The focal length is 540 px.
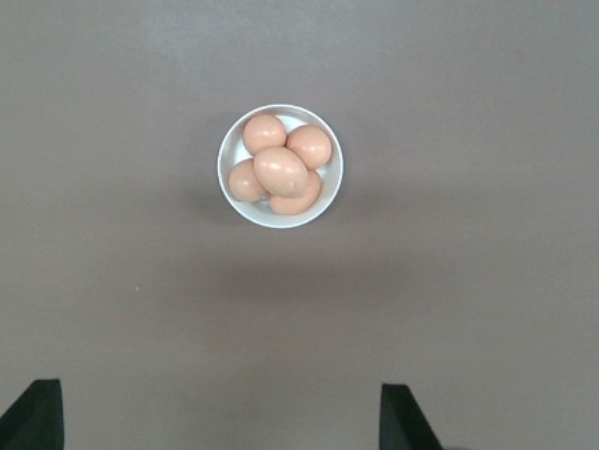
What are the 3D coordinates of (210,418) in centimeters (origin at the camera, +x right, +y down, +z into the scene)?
(-10.3, 22.2, 62.6)

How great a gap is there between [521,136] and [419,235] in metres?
0.143

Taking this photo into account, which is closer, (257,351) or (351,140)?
(351,140)

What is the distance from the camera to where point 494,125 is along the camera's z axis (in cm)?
55.4

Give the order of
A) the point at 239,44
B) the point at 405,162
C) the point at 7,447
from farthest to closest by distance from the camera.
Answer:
the point at 405,162, the point at 239,44, the point at 7,447

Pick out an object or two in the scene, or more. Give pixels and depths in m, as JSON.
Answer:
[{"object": "bowl", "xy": [236, 201], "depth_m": 0.527}]

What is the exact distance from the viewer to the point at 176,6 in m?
0.516

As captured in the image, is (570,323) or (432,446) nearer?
(432,446)

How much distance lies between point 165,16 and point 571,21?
0.398 meters

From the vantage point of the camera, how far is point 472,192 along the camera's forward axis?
57.1 centimetres

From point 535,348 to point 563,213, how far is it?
15.2cm

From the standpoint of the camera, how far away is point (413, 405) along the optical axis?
0.135m

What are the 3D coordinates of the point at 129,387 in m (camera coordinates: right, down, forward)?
(-0.195, 0.186, 0.615)

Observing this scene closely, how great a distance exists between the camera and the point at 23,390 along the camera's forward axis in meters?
0.612

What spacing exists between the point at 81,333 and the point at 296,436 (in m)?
0.272

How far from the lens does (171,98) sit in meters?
0.538

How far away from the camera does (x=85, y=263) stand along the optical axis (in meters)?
0.577

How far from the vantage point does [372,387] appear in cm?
62.1
